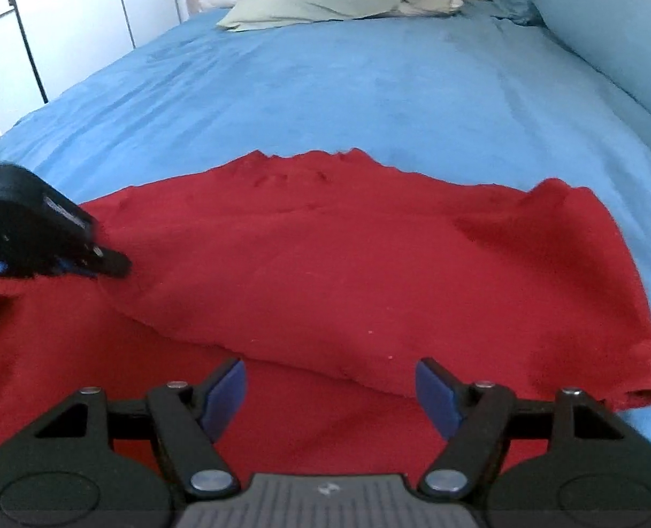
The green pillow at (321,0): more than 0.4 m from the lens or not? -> yes
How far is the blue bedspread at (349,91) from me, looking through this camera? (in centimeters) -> 53.0
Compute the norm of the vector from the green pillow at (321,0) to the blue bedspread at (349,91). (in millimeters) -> 746
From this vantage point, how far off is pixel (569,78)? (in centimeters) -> 54.0
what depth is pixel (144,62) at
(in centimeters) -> 90.1
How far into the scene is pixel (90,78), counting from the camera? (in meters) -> 0.871
